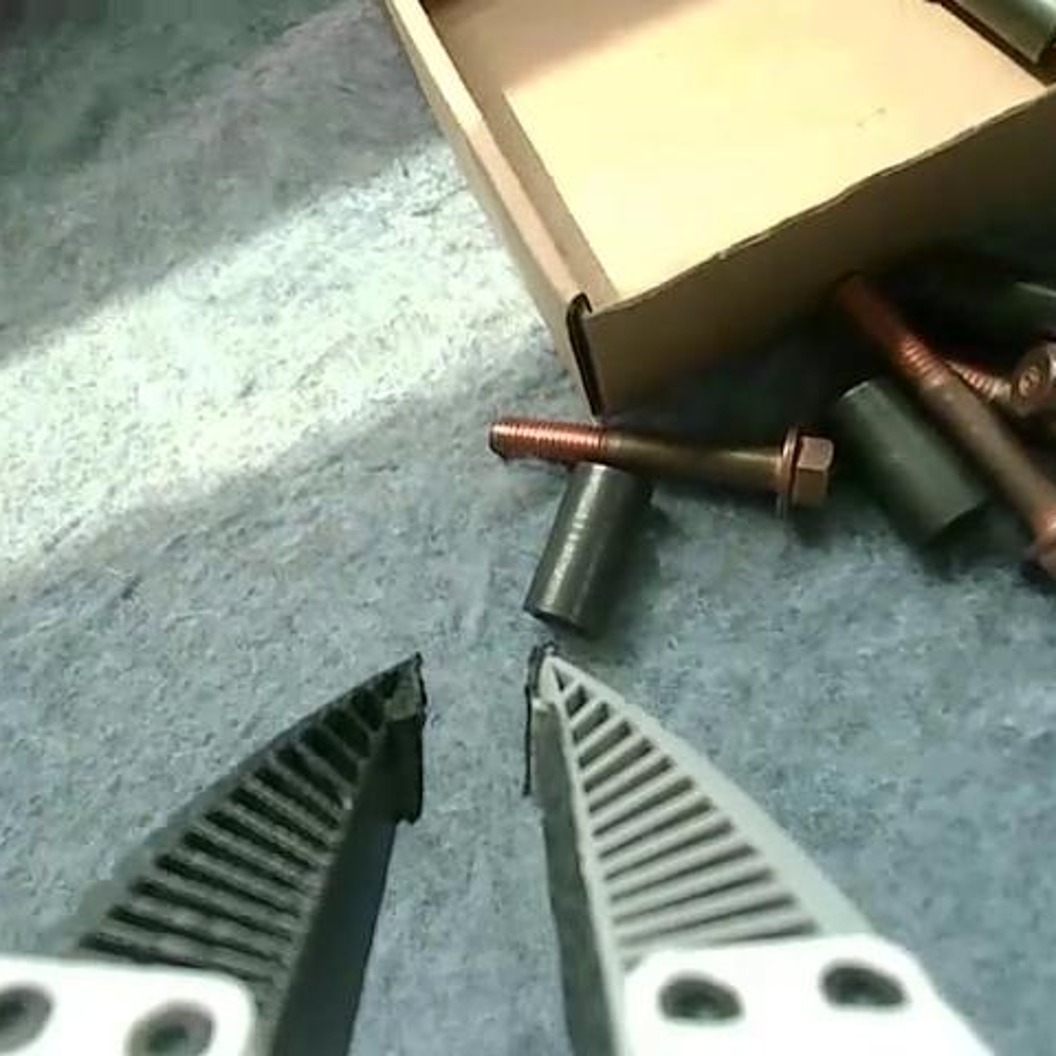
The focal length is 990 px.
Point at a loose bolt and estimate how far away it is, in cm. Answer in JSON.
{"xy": [661, 458], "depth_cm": 21.3}
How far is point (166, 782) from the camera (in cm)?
22.9
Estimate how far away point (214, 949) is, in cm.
8.3
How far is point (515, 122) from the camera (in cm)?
25.9
